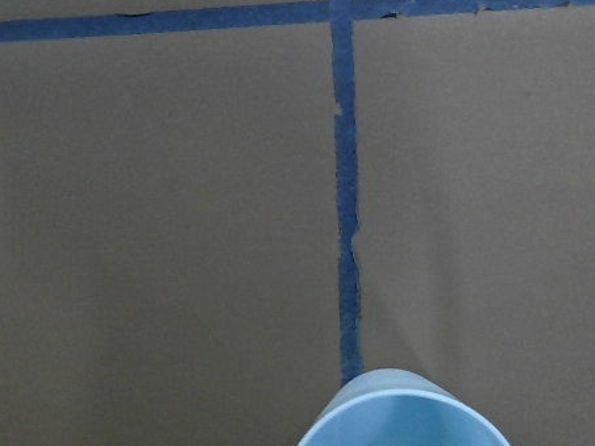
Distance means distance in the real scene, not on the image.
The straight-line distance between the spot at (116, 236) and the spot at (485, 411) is 0.181 meters.
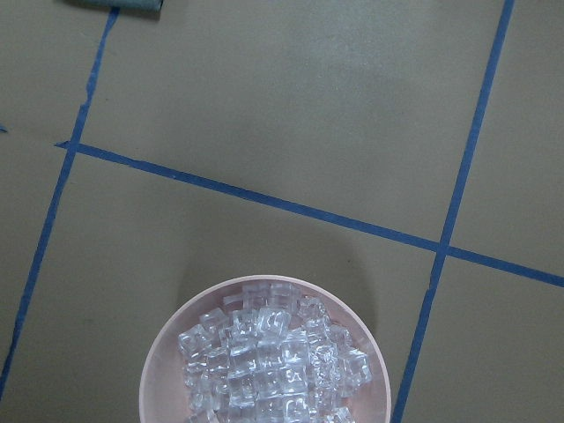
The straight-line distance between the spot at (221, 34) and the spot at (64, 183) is 0.230 meters.
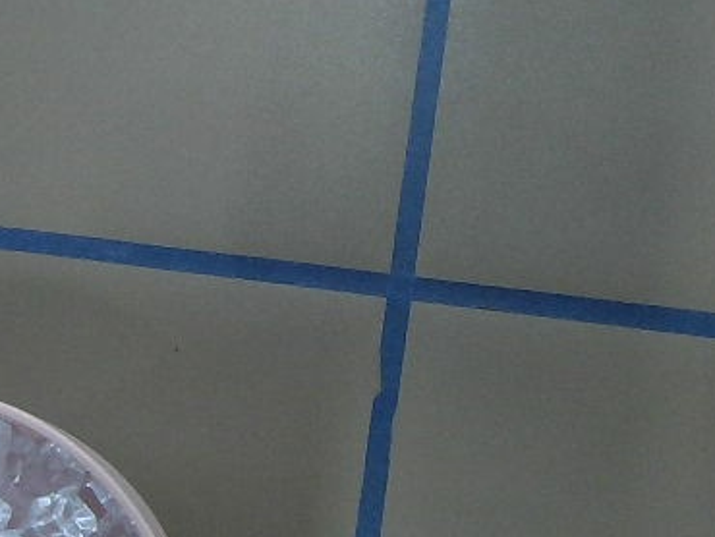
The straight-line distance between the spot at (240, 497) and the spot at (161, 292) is 0.092 meters.
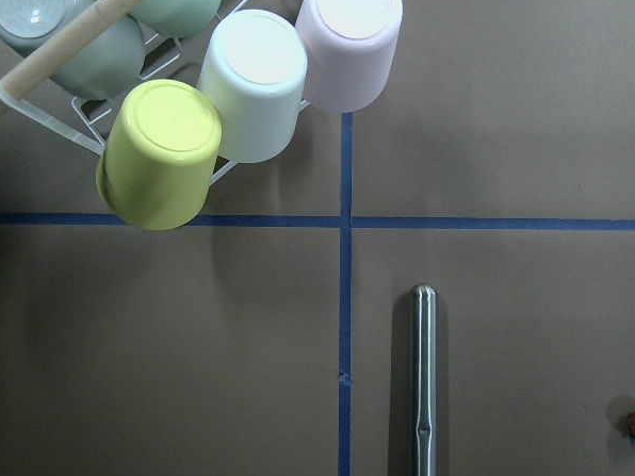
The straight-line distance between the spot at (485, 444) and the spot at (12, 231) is 0.447 meters.
